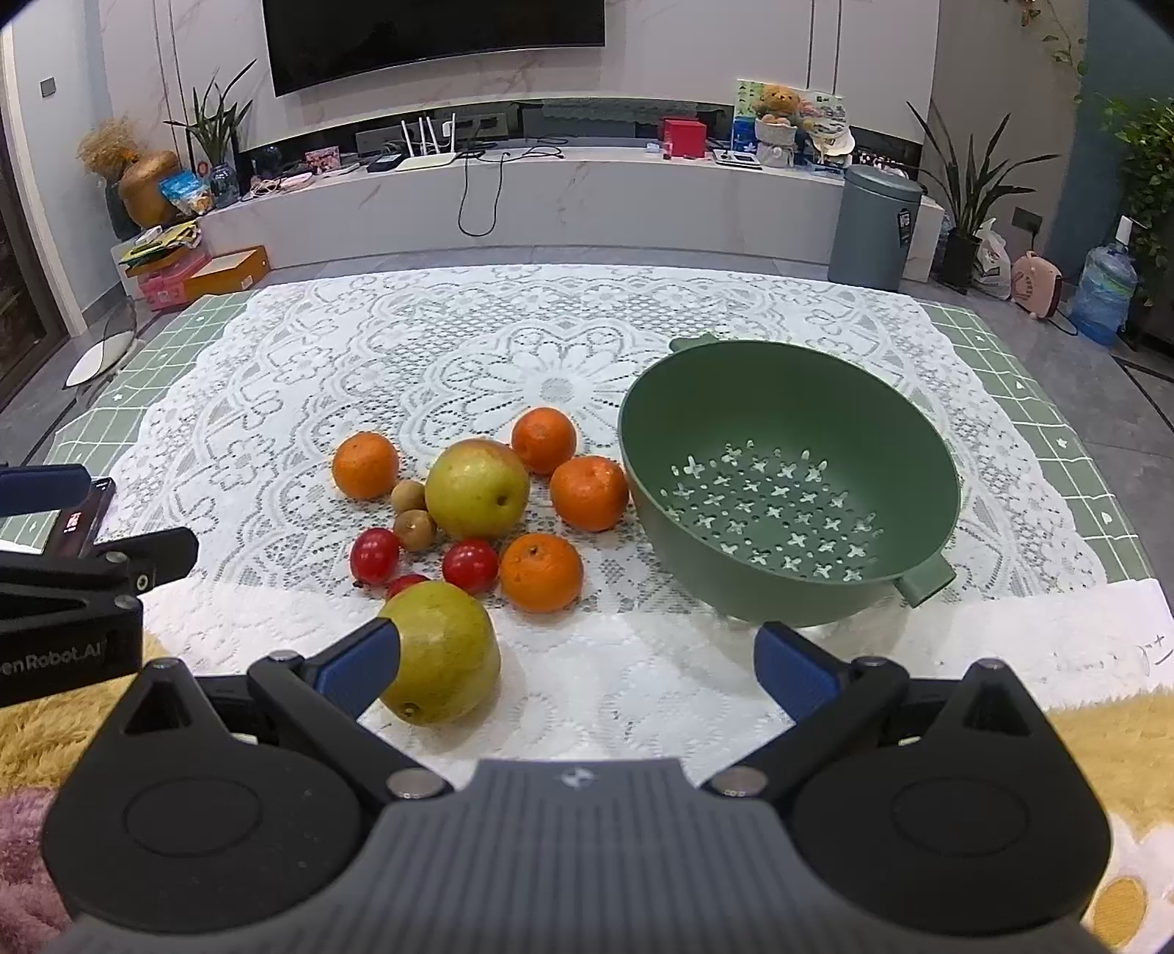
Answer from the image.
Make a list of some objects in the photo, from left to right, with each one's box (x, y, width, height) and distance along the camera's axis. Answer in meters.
- red box: [140, 247, 71, 64]; 1.627 m
- potted plant: [166, 59, 90, 149]; 1.458 m
- red cherry tomato: [349, 528, 52, 58]; 0.303 m
- red-green apple: [426, 439, 104, 101]; 0.302 m
- red cherry tomato: [442, 539, 57, 55]; 0.299 m
- green plastic colander: [619, 335, 341, 291]; 0.366 m
- red box: [663, 118, 44, 41]; 1.508 m
- gray trash can: [828, 165, 94, 126]; 1.266 m
- potted plant: [907, 103, 151, 190]; 1.376 m

